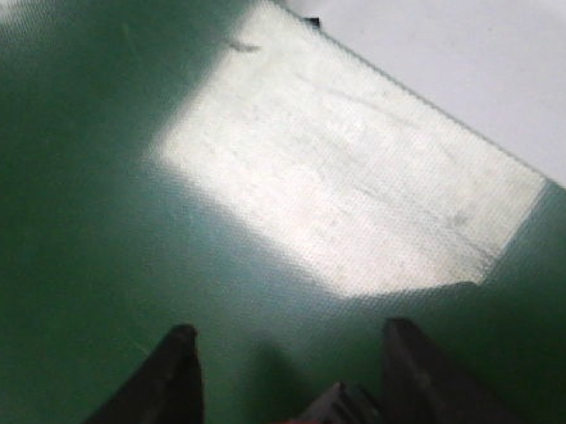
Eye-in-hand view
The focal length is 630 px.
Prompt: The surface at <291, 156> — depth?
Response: 166 mm

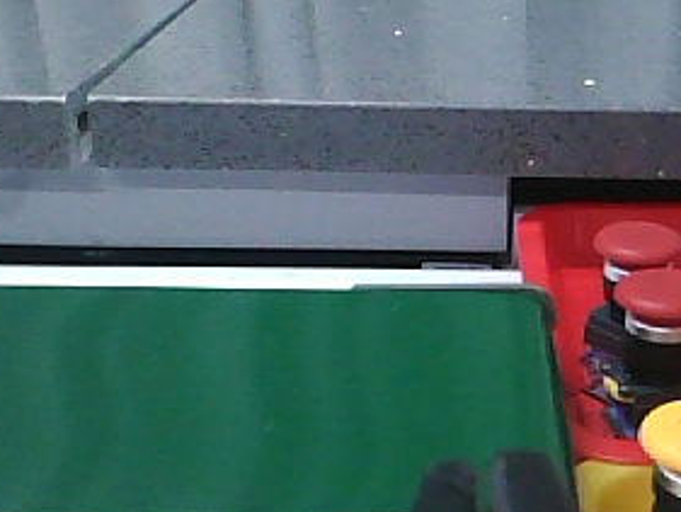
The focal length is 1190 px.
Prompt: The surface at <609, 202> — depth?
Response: 632 mm

